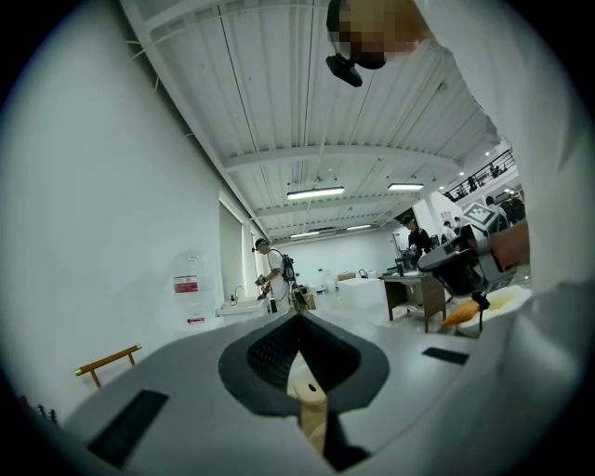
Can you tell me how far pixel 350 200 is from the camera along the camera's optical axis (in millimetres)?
3998

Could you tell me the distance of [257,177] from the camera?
256.1 cm

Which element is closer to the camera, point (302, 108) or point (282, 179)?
point (302, 108)

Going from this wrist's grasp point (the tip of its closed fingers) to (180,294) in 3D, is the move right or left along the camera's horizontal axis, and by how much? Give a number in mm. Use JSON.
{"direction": "left", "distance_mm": 716}

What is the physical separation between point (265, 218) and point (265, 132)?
114.14 inches

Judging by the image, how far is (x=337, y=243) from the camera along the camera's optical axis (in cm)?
513.0

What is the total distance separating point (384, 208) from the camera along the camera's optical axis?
15.190ft

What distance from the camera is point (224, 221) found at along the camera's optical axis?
8.542ft

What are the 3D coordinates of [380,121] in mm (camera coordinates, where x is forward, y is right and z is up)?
(1580, 1304, 1813)

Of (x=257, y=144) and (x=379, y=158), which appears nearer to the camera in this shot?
(x=257, y=144)

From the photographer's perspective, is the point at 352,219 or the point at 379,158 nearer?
the point at 379,158

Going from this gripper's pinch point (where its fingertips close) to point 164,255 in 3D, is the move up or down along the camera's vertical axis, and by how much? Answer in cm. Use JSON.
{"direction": "down", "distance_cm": 6.8}

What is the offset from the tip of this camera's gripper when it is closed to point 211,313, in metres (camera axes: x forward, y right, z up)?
(0.694, -0.570, -0.445)

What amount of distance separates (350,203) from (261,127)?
3236 millimetres

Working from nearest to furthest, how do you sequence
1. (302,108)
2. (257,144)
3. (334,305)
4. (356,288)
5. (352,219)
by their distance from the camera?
(302,108) < (257,144) < (356,288) < (334,305) < (352,219)

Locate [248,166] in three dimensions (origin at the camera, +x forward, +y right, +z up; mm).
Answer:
(1996, -724, 1136)

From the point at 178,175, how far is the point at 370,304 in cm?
427.1

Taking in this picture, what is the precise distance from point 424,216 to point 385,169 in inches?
122.21

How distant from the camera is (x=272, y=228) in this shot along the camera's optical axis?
4989 millimetres

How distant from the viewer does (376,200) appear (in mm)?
4049

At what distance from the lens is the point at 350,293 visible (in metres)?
3.42

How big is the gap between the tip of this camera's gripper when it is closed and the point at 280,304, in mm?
2033

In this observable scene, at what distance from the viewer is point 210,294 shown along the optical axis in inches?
33.02

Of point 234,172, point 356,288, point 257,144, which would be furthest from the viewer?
point 356,288

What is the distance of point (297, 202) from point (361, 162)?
1.91m

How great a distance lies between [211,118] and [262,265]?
407.6 cm

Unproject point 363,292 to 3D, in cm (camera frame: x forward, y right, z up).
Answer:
(316.9, 169.5, -130.4)
